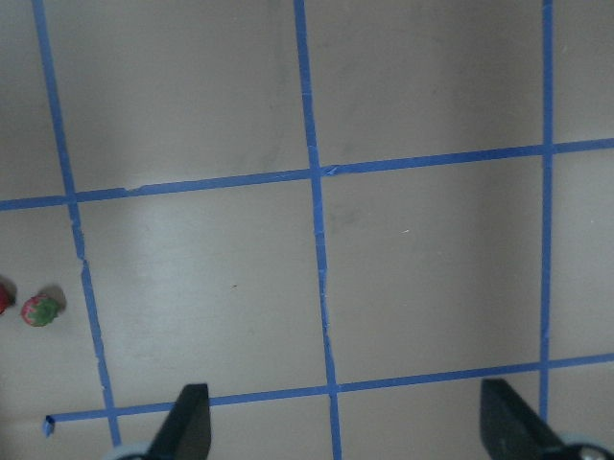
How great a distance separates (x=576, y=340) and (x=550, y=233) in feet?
0.420

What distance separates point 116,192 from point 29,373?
22.1cm

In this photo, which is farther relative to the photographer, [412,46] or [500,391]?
[412,46]

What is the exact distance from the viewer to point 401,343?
1.579 feet

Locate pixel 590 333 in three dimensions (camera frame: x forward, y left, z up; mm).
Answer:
(488, -310, -113)

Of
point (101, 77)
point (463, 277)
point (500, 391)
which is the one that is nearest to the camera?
point (500, 391)

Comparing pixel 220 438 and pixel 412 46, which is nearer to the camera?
pixel 412 46

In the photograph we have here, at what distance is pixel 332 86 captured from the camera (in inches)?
16.88

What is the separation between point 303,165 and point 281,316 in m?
0.160

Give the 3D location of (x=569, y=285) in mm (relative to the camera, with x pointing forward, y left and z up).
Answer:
(476, -279, -58)

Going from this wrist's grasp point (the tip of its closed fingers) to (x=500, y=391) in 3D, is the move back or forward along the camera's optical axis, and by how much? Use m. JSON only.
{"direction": "back", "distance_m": 0.026}

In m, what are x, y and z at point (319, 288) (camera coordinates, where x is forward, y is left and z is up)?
(0.466, -0.012, -0.060)

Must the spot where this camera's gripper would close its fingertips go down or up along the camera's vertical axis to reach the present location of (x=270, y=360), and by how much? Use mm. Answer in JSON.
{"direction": "down", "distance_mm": 82}

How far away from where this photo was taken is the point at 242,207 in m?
0.447

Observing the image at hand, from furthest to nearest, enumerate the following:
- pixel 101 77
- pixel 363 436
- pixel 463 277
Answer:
pixel 363 436 > pixel 463 277 > pixel 101 77

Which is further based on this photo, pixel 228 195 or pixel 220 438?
pixel 220 438

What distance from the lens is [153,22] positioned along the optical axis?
1.352 feet

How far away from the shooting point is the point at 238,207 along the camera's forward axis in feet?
1.467

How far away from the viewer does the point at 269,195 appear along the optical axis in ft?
1.463

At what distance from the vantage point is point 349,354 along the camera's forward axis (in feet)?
1.579

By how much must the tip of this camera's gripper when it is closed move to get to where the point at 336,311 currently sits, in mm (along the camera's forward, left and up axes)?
(311, -17, -27)

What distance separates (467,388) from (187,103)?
0.423m

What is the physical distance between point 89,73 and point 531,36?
1.388 feet

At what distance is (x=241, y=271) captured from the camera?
0.460 metres

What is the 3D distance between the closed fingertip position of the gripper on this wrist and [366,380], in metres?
0.348

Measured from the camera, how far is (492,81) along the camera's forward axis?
1.422 ft

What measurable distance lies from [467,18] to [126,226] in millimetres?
389
